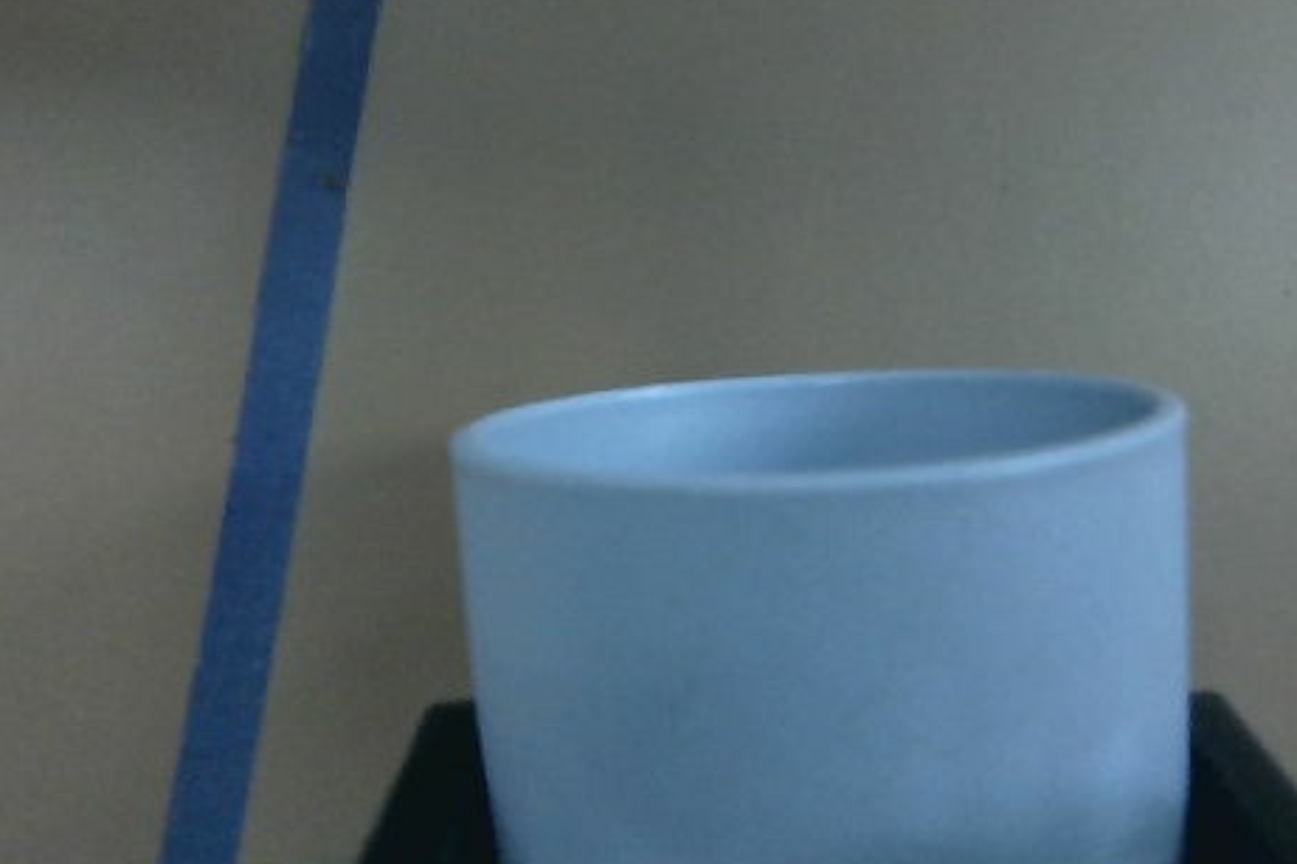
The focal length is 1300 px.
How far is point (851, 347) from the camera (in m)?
0.19
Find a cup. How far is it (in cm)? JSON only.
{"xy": [831, 643], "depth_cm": 11.9}
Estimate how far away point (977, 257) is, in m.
0.20
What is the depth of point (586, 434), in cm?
17.9
